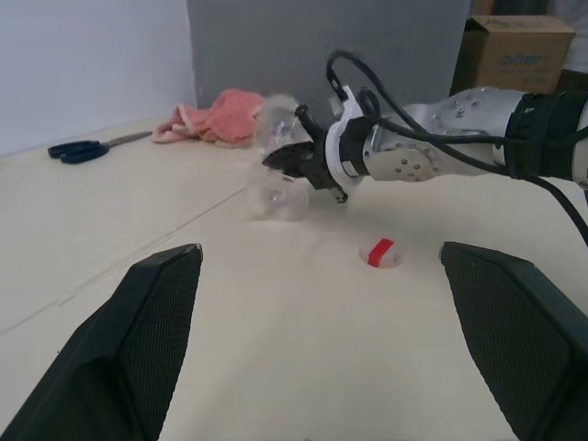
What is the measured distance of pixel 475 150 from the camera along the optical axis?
0.285 meters

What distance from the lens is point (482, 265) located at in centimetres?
8.3

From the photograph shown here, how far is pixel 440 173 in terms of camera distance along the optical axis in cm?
32.1

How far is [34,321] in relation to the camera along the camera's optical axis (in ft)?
0.963

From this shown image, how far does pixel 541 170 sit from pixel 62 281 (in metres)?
0.418

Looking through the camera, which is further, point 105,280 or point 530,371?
point 105,280

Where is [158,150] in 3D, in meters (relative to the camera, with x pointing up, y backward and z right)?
(0.131, -0.654, -0.245)

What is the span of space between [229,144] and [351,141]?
367 mm

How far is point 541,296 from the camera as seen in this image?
67 mm

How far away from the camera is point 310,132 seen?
37.5 centimetres

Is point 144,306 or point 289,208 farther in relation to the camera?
point 289,208

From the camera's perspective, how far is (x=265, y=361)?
0.262 metres

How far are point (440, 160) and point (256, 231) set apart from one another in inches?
8.20

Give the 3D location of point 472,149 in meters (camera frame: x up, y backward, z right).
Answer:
(0.058, -0.285, 0.142)

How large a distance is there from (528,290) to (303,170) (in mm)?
341

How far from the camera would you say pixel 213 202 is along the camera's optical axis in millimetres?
478

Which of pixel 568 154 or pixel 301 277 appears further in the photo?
pixel 301 277

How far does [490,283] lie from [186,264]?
0.235 feet

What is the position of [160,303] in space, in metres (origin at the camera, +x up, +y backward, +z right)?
(-0.016, -0.073, -0.027)

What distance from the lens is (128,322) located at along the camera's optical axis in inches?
2.44

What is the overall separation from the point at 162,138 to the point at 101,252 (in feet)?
1.231

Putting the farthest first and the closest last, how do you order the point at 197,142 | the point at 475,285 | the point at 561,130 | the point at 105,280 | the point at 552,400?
the point at 197,142, the point at 105,280, the point at 561,130, the point at 475,285, the point at 552,400

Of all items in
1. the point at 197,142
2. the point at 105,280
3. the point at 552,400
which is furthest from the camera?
the point at 197,142
